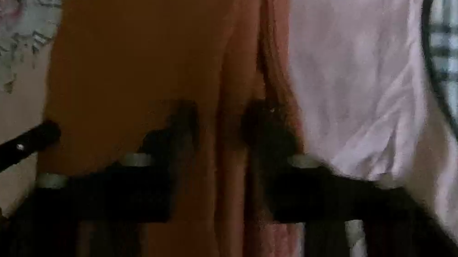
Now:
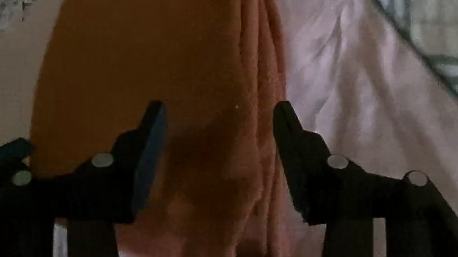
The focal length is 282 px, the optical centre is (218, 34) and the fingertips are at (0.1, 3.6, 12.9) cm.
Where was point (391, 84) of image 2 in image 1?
[445, 222]
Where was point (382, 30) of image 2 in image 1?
[445, 148]
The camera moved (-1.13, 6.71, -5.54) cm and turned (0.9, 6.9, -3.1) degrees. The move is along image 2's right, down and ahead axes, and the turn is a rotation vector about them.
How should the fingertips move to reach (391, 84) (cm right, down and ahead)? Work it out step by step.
Same point in image 1: (445, 222)
Lens distortion: too large to triangulate
Estimated depth ≈ 14.7 cm
Right of the camera ≈ 10.6 cm
Down from the camera ≈ 3.1 cm
Offset = (right, down, depth) − fingertips = (10.6, 3.1, 14.7) − (0.1, 3.6, 12.9) = (10.5, -0.5, 1.8) cm
Between the fingers? no
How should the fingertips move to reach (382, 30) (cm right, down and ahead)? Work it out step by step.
Same point in image 1: (445, 148)
Lens distortion: too large to triangulate
Estimated depth ≈ 16.4 cm
Right of the camera ≈ 10.8 cm
Down from the camera ≈ -0.3 cm
Offset = (right, down, depth) − fingertips = (10.8, -0.3, 16.4) − (0.1, 3.6, 12.9) = (10.7, -3.9, 3.5) cm
Between the fingers? no
